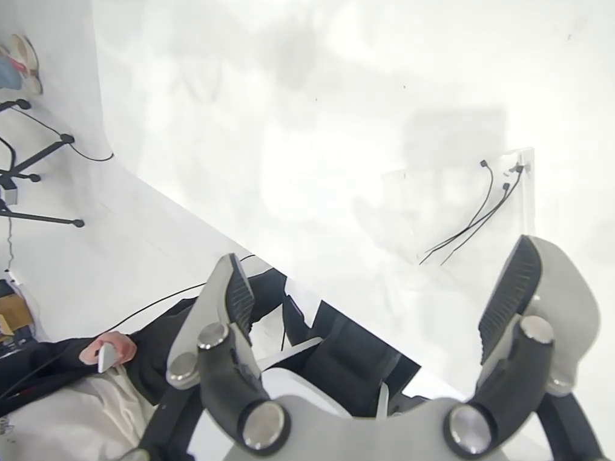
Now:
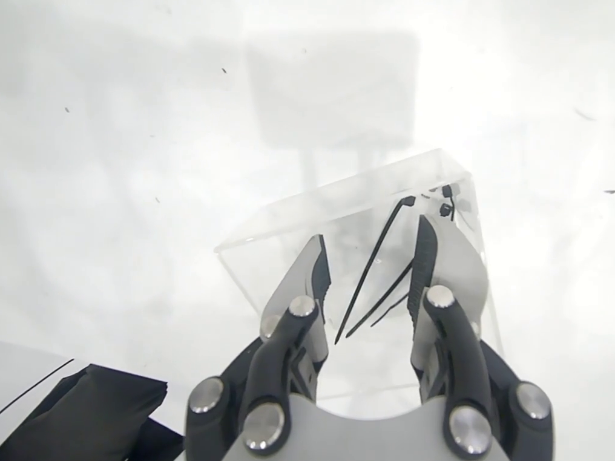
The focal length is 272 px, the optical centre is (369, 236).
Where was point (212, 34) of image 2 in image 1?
[404, 69]
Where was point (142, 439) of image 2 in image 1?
hidden
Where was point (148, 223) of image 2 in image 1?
[329, 167]
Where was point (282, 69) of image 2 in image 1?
[435, 89]
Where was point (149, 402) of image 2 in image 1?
hidden
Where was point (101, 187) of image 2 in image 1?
[314, 143]
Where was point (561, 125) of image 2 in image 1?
[612, 139]
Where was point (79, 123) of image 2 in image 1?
[319, 107]
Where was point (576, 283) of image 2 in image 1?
out of view
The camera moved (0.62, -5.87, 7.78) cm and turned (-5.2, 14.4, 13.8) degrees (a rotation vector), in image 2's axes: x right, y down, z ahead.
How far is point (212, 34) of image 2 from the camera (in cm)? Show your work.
Match in image 1: (404, 69)
Lens distortion: small
Corrected for the turn = (404, 69) rotated by (5.2, -14.4, -13.8) degrees = (288, 34)
Disparity in x = 288 - 212 = 76 px
Pixels from centre = 288 - 369 = -81 px
Depth = (focal length * move right - pixels from centre * move ahead) / disparity = (272 * 0.62 - (-81) * 7.78) / 76 = (168.64 - (-630.18)) / 76 = 798.82 / 76 = 10.5 cm
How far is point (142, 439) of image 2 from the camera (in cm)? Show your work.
Match in image 1: hidden, so can't triangulate
Depth by eye ≈ 63.2 cm
